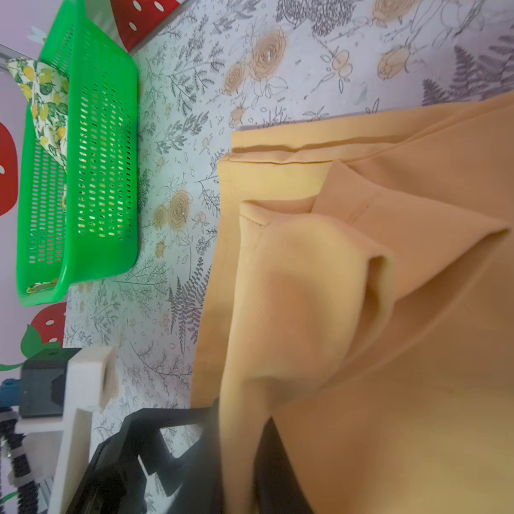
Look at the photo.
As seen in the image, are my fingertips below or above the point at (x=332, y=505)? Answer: Above.
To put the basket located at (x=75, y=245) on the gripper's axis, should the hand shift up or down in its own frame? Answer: Down.
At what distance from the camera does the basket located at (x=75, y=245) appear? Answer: 11.9 inches.
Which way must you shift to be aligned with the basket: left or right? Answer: Left.
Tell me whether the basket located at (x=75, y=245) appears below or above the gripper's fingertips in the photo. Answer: Above.
